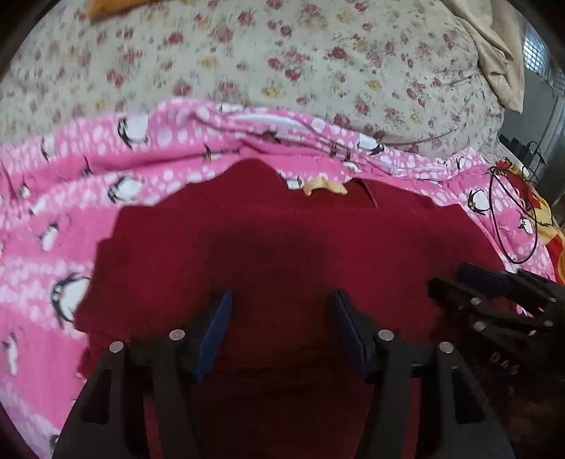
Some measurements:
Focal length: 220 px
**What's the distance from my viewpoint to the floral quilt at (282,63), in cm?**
23.7

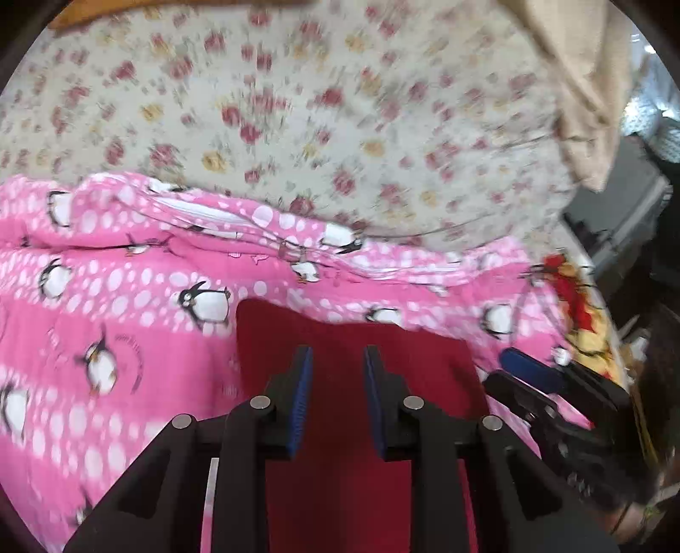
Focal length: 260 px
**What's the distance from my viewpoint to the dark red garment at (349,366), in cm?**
19.0

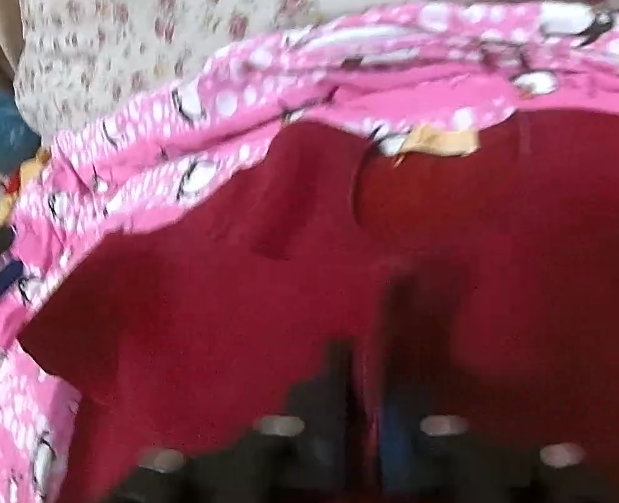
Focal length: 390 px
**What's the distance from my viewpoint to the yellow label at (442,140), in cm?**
18.7

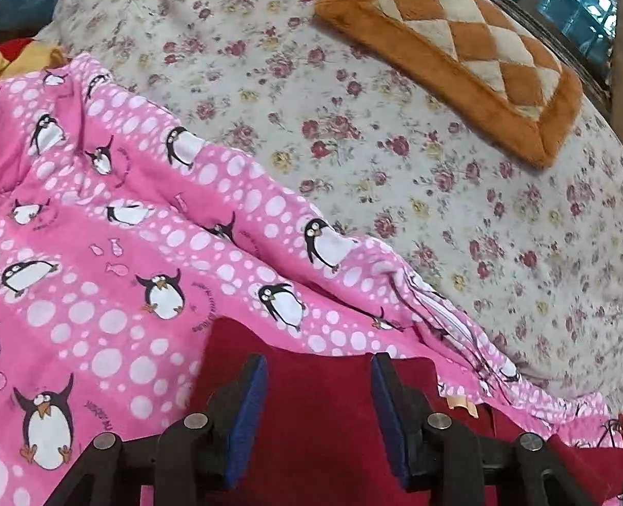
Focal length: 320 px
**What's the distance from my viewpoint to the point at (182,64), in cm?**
35.1

